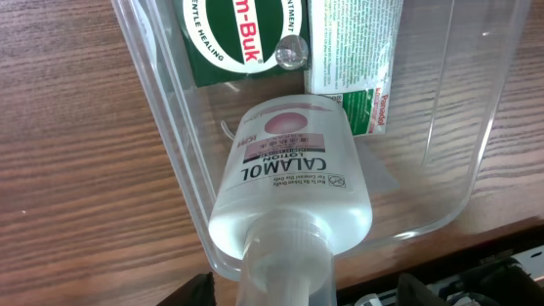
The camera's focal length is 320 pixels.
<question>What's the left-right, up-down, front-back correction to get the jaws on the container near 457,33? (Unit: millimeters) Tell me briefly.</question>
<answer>Approximately 105 millimetres right, 65 millimetres up and 171 millimetres forward.</answer>
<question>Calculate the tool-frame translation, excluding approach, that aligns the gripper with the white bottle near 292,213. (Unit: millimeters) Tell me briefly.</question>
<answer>4 millimetres left and 13 millimetres up, then it's aligned.</answer>
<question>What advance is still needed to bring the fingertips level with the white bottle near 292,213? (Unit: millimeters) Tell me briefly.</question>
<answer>22 millimetres forward.</answer>
